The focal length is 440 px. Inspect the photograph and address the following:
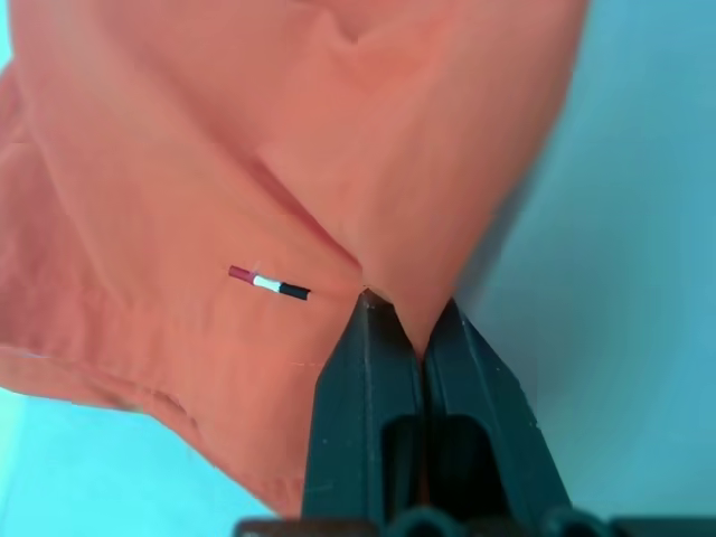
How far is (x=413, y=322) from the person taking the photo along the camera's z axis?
0.234 ft

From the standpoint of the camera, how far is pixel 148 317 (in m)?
0.13

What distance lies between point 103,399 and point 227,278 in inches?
2.77

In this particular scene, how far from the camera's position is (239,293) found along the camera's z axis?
114 millimetres

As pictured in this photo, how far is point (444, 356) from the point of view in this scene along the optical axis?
6.6 centimetres

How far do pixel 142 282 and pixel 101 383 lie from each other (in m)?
0.04

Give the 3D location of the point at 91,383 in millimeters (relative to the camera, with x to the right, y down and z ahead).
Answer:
(-88, 38, 142)

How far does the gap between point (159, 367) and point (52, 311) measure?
5.0cm

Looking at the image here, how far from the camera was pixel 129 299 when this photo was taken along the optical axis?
13.4 cm

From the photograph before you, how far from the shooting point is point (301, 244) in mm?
103

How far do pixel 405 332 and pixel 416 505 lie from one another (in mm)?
25

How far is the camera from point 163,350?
5.01 inches

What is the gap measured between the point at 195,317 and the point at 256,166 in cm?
4.5

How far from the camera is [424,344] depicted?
69mm

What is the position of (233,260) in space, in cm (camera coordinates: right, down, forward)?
(-3.3, -0.2, 11.5)

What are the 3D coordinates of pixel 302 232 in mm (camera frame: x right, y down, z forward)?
(-13, -8, 102)

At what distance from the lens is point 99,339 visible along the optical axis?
137 millimetres
